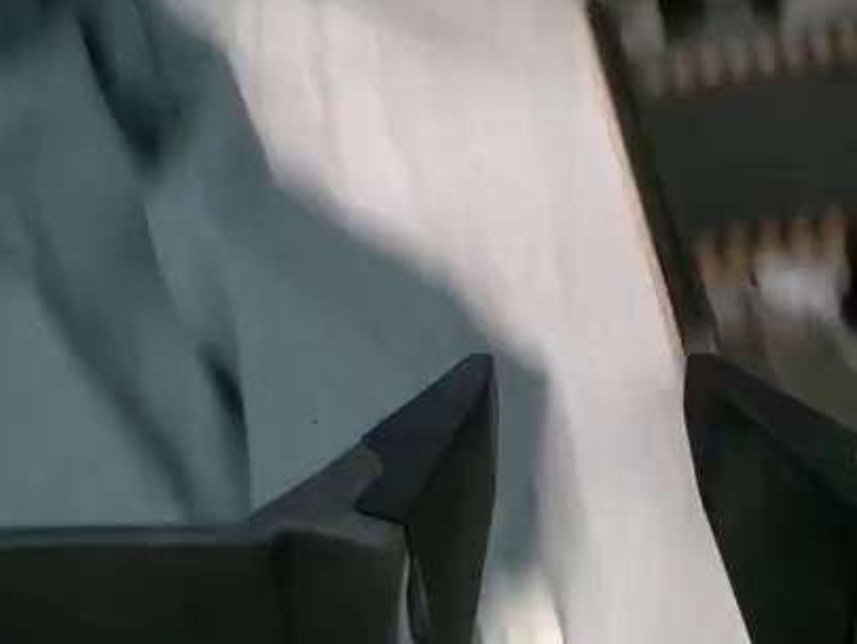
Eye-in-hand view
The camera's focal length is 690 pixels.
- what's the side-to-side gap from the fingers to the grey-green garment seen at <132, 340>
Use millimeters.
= left 197
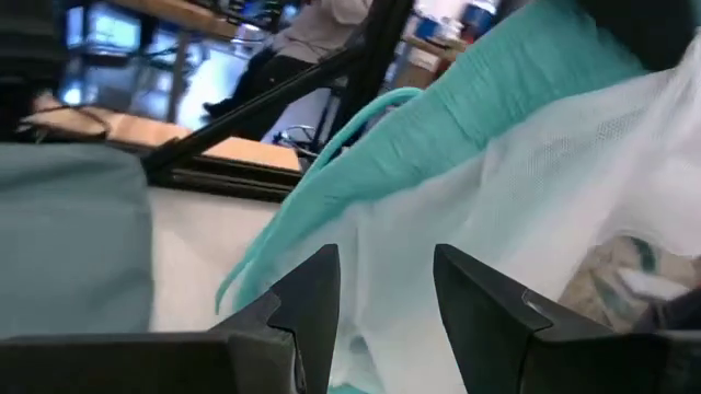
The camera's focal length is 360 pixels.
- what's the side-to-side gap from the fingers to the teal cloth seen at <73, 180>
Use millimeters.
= left 228
